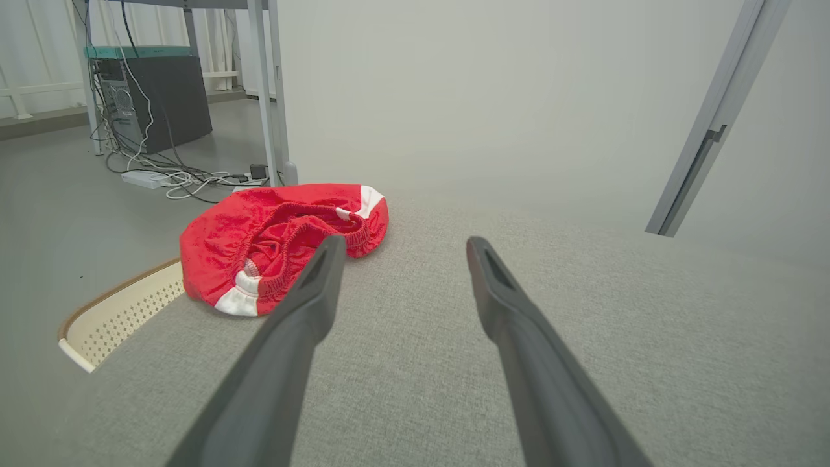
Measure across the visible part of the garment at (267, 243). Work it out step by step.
Physical span ≈ 23.2 cm
Endpoints: (186, 291), (365, 186)
Apparent span = √((365 - 186)² + (291 - 186)²) = 208 px
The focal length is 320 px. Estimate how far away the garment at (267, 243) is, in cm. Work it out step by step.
Depth = focal length · physical span / apparent span = 320 · 23.2 / 208 = 35.7 cm
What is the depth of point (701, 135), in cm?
62.2
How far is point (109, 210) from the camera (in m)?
1.20
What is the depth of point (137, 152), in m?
1.54
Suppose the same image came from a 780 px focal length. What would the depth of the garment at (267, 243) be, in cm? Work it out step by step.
Depth = focal length · physical span / apparent span = 780 · 23.2 / 208 = 87.0 cm
